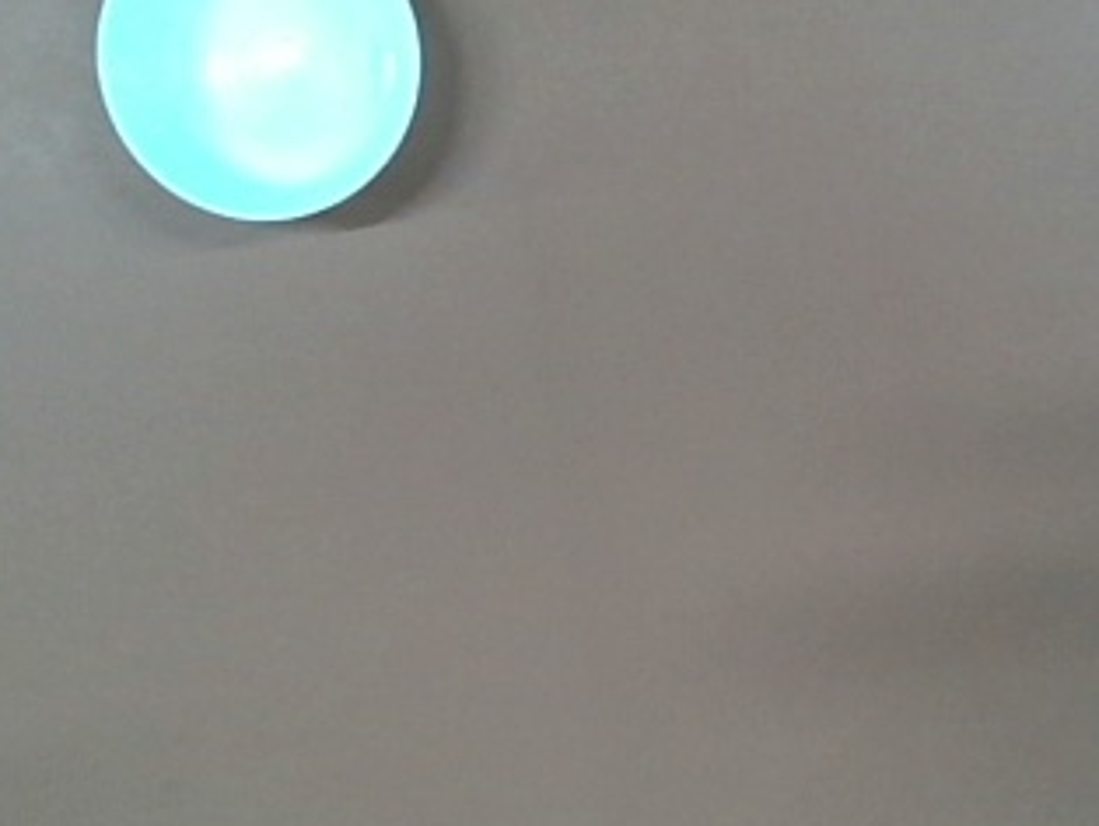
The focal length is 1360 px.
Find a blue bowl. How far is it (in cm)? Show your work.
Position in the image: (257, 22)
Edge pixels: (96, 57), (418, 57)
Size in the image = 418 - 96 = 322 px
True size: about 12.0 cm
Distance = focal length * true size / size in the image = 1360 * 12.0 / 322 = 50.7 cm
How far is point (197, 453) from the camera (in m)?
0.575
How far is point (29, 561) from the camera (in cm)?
58.1
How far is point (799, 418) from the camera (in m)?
0.581
